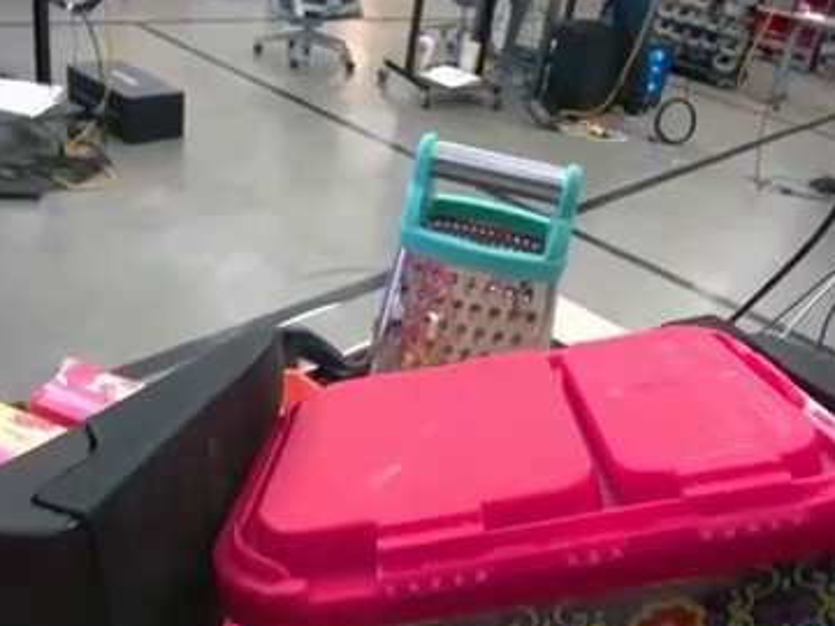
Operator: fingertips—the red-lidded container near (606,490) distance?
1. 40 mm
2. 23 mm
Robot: 1
